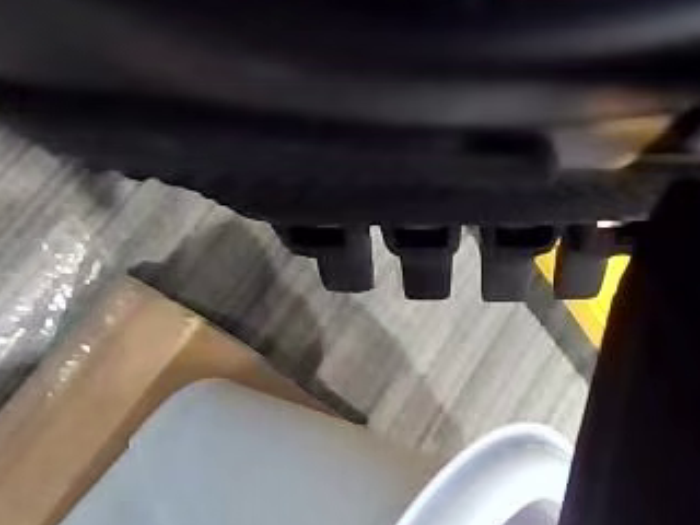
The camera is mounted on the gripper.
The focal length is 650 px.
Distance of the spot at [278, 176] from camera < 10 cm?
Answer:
yes
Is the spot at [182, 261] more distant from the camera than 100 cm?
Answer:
no
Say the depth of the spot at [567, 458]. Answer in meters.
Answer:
0.277 m
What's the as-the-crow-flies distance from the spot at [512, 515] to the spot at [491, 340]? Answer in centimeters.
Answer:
77.1 cm
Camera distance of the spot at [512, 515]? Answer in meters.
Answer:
0.246 m
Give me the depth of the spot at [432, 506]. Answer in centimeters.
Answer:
23.4 cm
